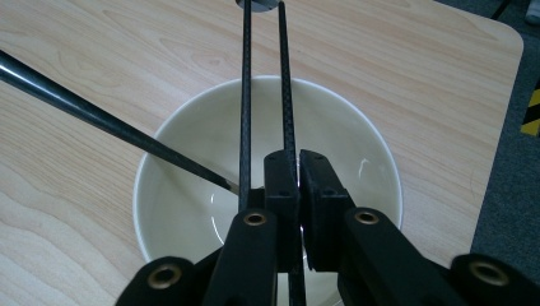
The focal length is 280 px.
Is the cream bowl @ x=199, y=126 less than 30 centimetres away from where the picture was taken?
yes

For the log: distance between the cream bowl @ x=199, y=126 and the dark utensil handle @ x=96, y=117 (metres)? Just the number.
0.050

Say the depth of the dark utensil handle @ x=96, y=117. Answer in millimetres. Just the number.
117

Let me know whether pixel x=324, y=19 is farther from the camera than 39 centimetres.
no

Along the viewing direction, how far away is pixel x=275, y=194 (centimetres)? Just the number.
7.7

